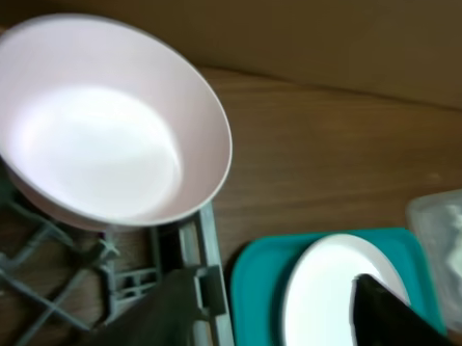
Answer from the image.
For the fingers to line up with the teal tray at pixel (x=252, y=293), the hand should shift 0.02 meters left.
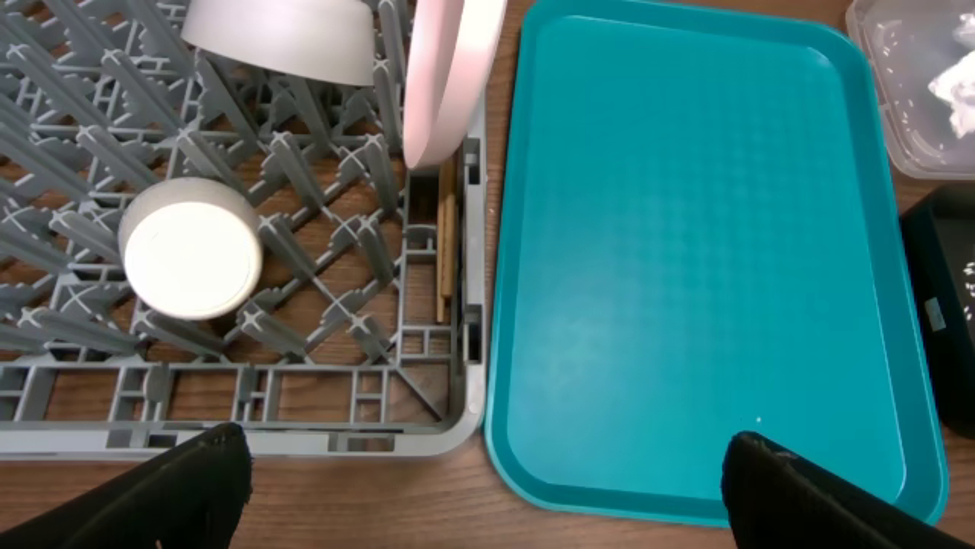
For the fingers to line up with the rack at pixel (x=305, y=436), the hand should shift 0.08 meters left.
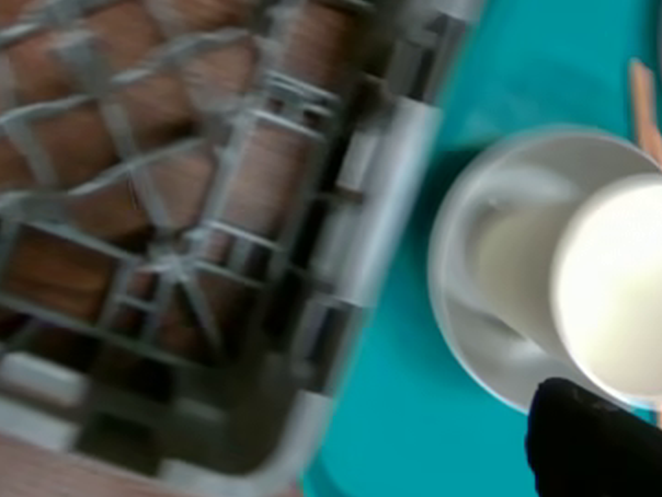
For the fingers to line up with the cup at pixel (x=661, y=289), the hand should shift 0.14 meters right.
